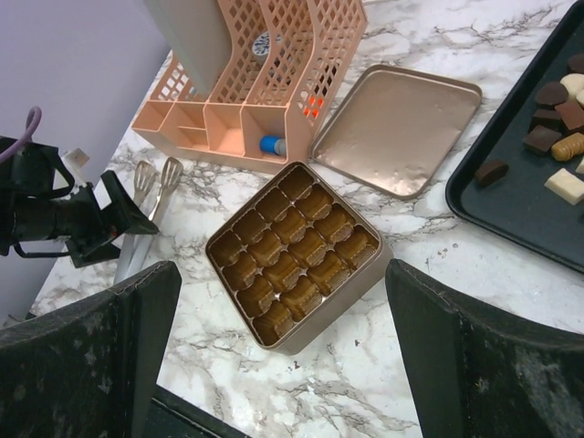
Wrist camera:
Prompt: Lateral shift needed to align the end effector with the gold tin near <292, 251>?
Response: right by 4 millimeters

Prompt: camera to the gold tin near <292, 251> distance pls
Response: 442 millimeters

